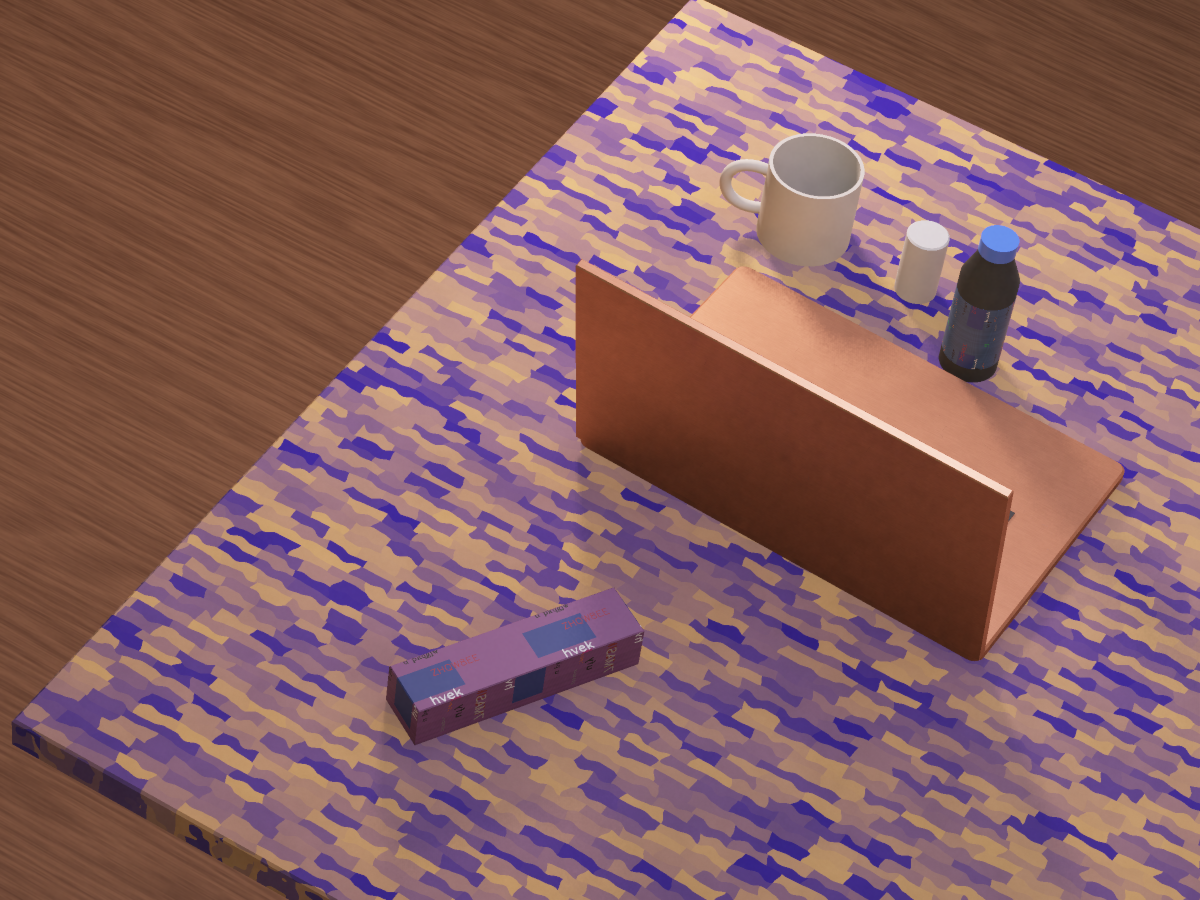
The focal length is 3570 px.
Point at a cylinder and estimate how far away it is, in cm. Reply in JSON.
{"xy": [921, 262], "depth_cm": 286.6}
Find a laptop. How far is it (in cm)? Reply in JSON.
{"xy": [834, 453], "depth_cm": 254.5}
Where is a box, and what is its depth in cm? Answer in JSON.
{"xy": [514, 665], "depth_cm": 254.8}
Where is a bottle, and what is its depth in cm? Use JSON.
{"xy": [982, 307], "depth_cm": 278.6}
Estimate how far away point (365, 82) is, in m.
4.255
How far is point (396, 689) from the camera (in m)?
2.537
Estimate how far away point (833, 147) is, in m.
2.916
